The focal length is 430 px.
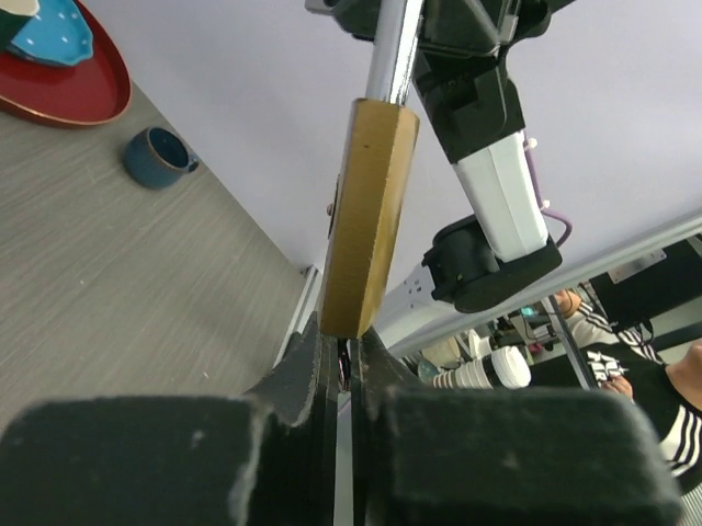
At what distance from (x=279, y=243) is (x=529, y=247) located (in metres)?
0.616

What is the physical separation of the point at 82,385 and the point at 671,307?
102.8cm

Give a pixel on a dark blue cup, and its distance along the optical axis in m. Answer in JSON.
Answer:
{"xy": [157, 157], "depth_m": 0.610}

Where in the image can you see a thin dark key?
[348,362]

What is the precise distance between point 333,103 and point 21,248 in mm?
524

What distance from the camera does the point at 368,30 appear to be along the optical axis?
0.558 ft

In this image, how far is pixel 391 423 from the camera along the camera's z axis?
1.64 inches

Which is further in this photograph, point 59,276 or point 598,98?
point 598,98

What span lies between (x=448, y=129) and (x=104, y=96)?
23.66 inches

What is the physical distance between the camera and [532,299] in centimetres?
90.3

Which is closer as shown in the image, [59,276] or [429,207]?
[59,276]

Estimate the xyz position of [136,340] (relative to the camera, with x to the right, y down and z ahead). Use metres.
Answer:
(-0.263, 0.092, 0.522)

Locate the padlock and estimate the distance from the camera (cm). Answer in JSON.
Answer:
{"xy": [370, 219], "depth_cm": 8.7}

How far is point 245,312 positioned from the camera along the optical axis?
0.709 metres

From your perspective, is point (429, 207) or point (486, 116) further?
point (429, 207)

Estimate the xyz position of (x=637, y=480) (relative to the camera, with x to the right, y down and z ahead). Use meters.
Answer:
(0.021, 0.016, 0.031)

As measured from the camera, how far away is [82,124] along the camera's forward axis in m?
0.573

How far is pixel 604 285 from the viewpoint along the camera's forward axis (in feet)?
3.174

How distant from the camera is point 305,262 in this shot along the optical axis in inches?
37.88

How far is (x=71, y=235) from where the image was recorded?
1.685ft
